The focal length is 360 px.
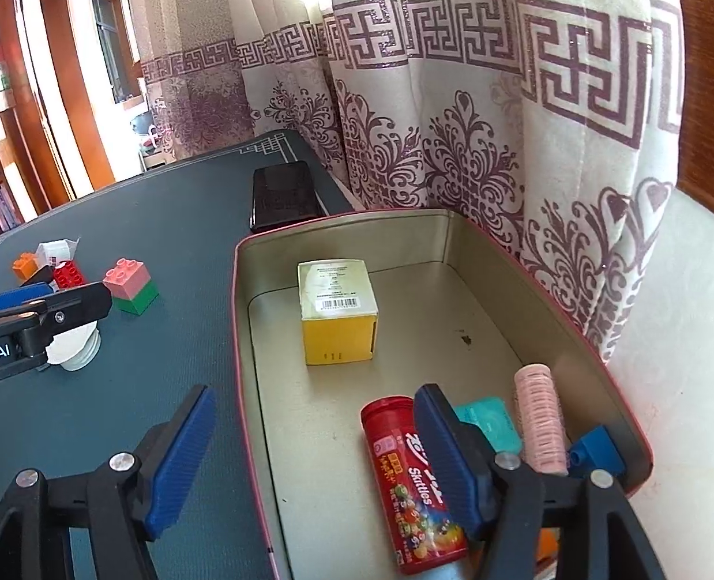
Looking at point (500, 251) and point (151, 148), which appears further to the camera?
point (151, 148)

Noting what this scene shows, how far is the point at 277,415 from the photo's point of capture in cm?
20.1

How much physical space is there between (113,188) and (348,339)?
0.60 m

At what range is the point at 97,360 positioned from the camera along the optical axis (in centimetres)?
24.1

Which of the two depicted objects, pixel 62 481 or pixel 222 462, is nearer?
pixel 62 481

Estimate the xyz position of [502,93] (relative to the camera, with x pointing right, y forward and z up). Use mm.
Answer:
(86, 170, 112)

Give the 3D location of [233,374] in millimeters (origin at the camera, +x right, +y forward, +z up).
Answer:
(-85, 232, -59)

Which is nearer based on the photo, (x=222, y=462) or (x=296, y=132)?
(x=222, y=462)

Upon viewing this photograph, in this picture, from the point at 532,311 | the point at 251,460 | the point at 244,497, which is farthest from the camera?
the point at 532,311

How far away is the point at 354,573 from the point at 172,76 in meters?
0.72

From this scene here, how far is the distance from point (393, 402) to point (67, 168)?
1.74m

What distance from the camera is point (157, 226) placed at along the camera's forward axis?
0.40 meters

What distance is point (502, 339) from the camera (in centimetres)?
24.5

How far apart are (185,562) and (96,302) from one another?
0.15m

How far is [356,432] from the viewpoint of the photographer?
19.7cm

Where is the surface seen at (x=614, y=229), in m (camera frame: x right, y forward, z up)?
(0.112, 0.122, 0.026)

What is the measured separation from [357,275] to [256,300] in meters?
0.09

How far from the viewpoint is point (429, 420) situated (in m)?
0.10

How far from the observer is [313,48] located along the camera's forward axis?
0.35 metres

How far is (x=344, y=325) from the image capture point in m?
0.21

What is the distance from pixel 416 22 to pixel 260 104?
458 mm

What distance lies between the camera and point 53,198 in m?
1.14

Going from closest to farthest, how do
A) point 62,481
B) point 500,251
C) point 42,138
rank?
point 62,481 < point 500,251 < point 42,138
